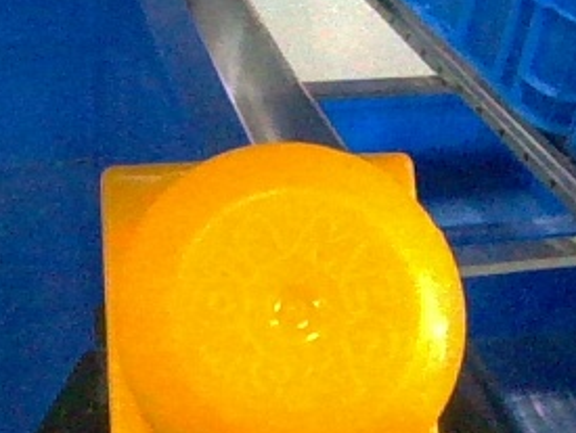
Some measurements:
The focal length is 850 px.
Question: what is distance between the spot at [384, 306] and the yellow block at [283, 367]
Measure in centimetres. Tell me briefly.
Answer: Straight line: 0.9 cm.

Question: Could you estimate how far the spot at [447, 277] is from the camera in centimetres? Tell me briefly.
Answer: Estimated at 7.1 cm.

Question: Guess how far the spot at [384, 306] is from the lens. Measure in centimetres. Tell me briefly.
Answer: 6.9 cm.

Question: Report the depth value at the yellow block at [283, 367]. Measure in centimetres. Tell me briefly.
Answer: About 6.7 cm.

Question: What's the depth to the spot at [564, 61] in centimetres? Tell me briefly.
Answer: Roughly 59.3 cm.

